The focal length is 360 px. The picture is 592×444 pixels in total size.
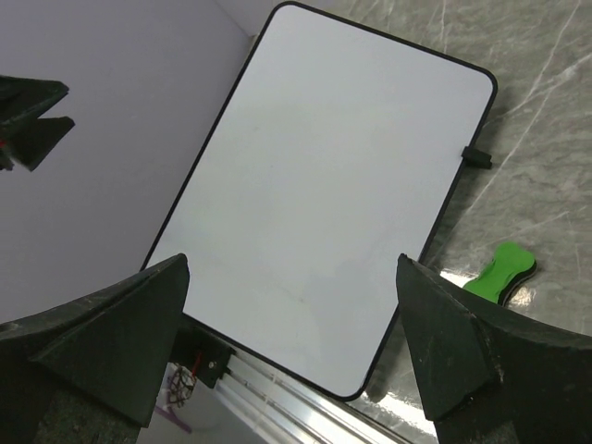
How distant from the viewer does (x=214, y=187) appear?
0.443m

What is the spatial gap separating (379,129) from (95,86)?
2.090 feet

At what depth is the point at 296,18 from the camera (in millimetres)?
460

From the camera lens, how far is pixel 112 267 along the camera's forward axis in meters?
0.807

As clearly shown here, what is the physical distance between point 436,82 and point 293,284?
29.2 cm

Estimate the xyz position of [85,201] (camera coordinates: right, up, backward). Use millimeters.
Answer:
(-458, 40, -758)

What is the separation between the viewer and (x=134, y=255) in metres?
0.837

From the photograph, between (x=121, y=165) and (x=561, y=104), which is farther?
(x=121, y=165)

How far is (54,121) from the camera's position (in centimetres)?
45.1

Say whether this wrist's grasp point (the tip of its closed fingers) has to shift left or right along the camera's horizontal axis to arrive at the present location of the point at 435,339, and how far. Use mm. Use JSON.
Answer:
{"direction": "right", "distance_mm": 44}

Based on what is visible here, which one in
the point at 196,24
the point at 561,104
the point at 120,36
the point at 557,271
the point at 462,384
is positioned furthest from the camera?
the point at 196,24

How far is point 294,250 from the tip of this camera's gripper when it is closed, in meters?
0.280

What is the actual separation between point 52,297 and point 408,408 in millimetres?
717

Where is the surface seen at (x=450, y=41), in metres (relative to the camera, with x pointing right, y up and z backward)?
(0.215, 0.261, -0.524)

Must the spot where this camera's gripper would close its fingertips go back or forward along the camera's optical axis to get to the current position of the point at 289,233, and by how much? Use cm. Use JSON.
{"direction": "forward", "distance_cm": 28.0}

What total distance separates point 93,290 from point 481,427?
0.869 m

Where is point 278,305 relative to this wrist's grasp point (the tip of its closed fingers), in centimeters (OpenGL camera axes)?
(-2.3, -8.0, -27.1)

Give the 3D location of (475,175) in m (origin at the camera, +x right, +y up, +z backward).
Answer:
(0.204, 0.053, -0.427)

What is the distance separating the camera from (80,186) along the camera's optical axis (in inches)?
29.41

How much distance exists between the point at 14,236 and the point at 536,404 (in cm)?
85.4

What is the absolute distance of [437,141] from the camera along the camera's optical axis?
1.378 feet

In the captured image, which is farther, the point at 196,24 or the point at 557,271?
the point at 196,24

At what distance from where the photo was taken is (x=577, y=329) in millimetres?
316

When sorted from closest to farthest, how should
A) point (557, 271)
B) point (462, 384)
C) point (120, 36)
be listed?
1. point (462, 384)
2. point (557, 271)
3. point (120, 36)

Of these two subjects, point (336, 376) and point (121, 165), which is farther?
point (121, 165)

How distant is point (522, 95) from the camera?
425 mm

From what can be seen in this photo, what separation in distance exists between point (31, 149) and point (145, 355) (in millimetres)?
446
